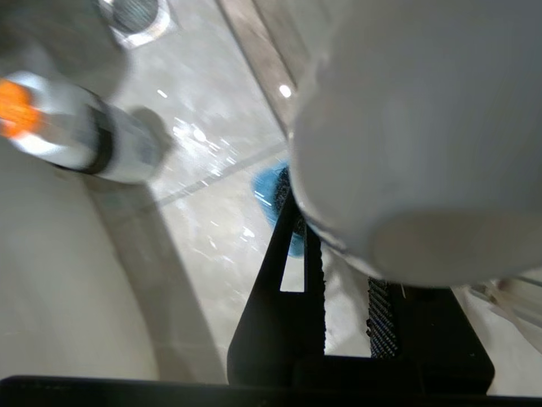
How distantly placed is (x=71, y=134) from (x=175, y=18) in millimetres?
301

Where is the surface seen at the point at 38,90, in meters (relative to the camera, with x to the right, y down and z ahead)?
(-0.201, -0.098, 0.335)

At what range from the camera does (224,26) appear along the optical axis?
0.54m

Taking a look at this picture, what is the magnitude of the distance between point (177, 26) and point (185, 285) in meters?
0.39

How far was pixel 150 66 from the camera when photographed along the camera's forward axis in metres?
0.56

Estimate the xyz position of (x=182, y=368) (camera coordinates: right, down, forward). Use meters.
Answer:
(-0.130, 0.243, 0.549)

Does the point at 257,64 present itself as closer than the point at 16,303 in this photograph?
No

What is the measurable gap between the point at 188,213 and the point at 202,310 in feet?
0.47

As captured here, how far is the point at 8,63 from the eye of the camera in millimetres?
558

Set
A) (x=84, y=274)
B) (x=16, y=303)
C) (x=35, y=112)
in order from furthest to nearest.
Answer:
(x=84, y=274), (x=16, y=303), (x=35, y=112)

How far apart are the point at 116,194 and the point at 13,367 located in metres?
0.27

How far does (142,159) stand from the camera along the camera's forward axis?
1.708ft

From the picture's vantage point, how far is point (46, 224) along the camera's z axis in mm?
468

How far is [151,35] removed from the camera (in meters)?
0.56

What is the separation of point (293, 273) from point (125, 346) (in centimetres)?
24.3

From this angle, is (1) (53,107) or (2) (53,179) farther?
(2) (53,179)

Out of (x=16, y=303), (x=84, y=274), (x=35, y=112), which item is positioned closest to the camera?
(x=35, y=112)

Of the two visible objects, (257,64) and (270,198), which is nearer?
(270,198)

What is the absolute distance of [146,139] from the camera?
0.53m

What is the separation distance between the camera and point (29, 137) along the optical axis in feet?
1.03

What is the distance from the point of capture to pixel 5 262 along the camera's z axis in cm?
38.3

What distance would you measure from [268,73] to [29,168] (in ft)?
1.09

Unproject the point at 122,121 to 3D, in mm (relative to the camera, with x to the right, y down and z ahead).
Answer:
(-184, -103, 474)
